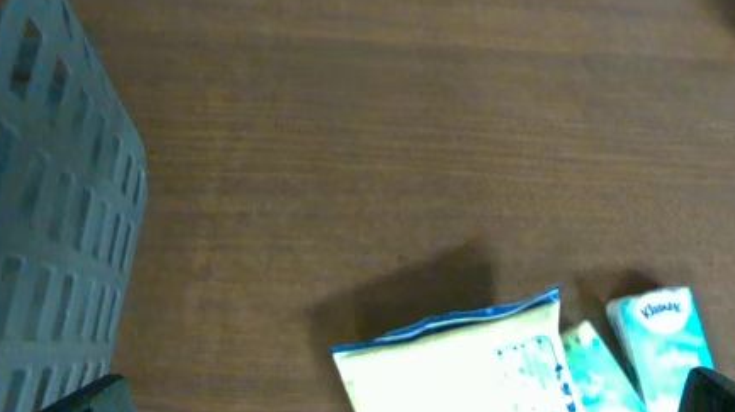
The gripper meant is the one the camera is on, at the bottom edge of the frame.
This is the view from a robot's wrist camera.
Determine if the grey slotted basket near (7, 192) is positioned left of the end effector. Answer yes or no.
yes
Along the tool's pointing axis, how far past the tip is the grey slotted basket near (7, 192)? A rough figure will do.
approx. 10 cm
